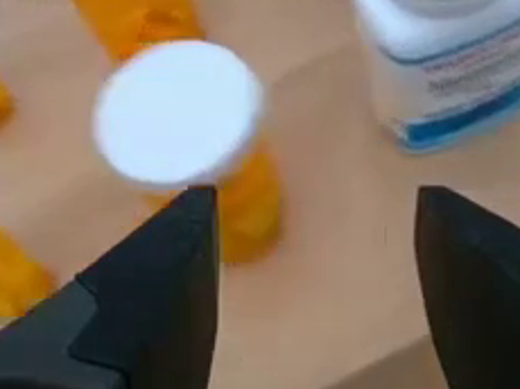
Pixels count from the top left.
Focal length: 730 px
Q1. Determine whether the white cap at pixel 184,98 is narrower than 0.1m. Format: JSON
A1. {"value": true}

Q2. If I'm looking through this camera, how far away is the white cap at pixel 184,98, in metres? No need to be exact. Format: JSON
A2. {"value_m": 0.19}

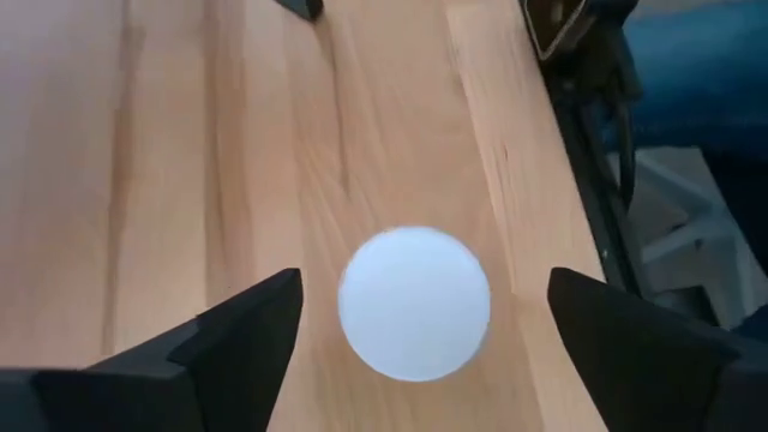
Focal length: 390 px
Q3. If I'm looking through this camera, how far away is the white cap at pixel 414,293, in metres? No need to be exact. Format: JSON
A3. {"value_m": 0.11}

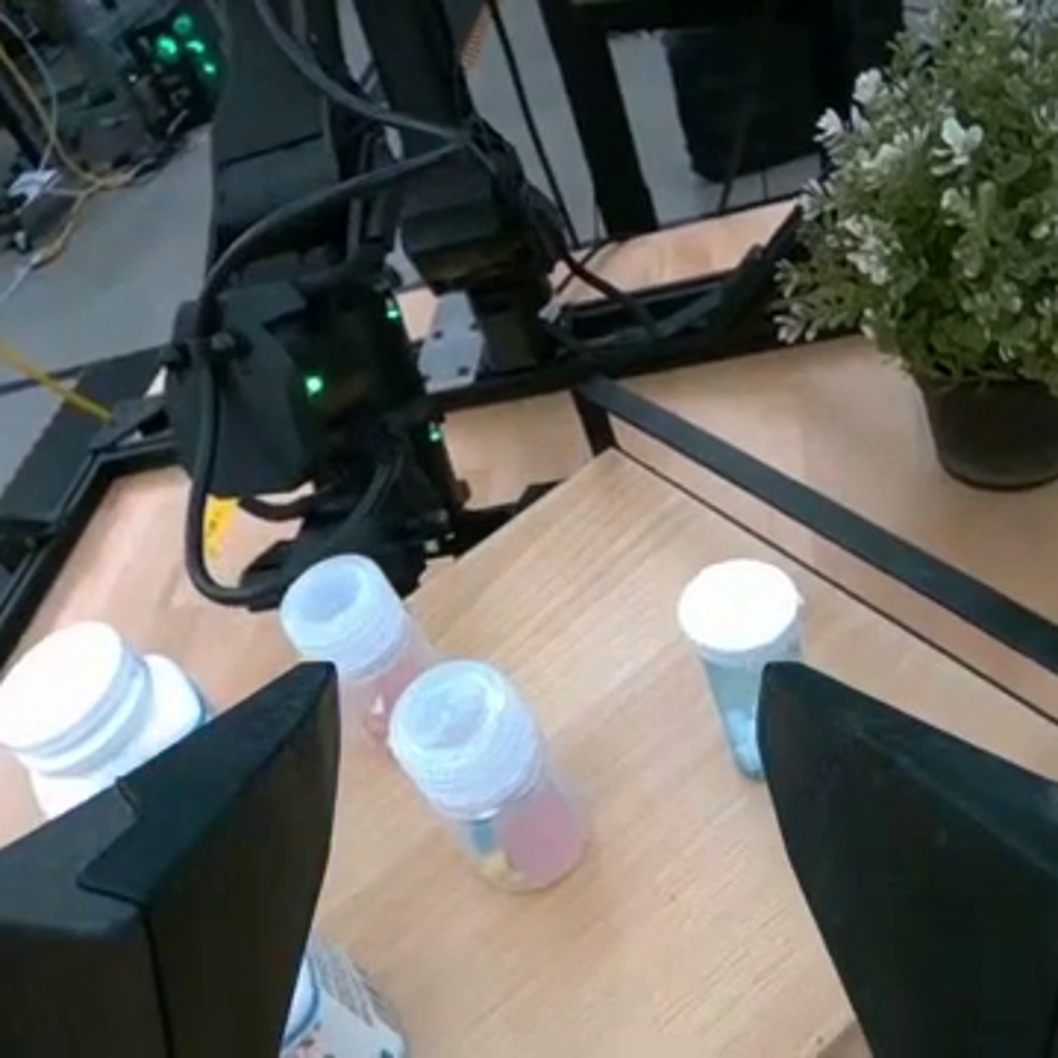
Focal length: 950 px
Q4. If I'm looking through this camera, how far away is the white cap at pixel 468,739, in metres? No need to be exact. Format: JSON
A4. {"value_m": 0.22}

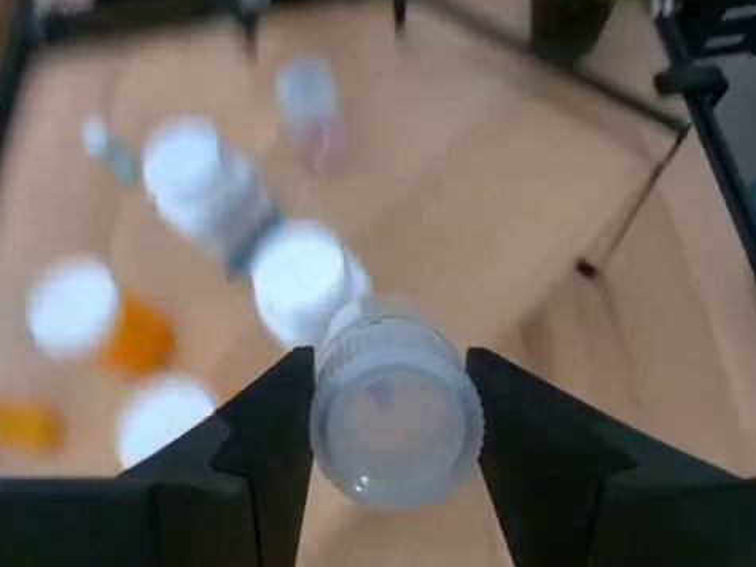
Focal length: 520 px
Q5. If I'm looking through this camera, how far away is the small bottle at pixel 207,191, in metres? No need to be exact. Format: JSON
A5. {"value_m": 0.25}

